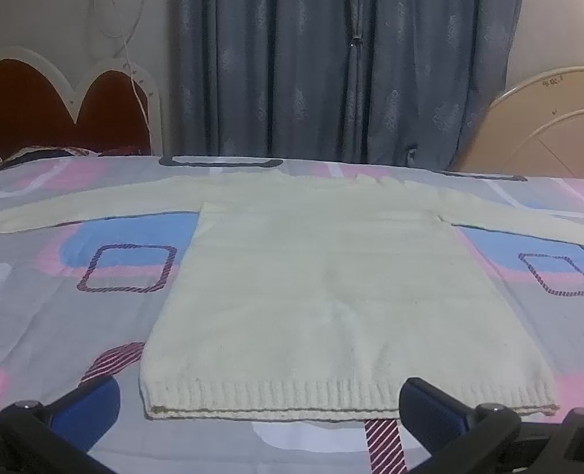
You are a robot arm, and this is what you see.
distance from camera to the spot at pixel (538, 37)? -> 1.45 m
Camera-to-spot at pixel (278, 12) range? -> 1.44 m
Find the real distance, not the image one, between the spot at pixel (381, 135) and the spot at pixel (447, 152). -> 0.27 m
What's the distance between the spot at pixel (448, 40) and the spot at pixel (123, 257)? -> 1.48 m
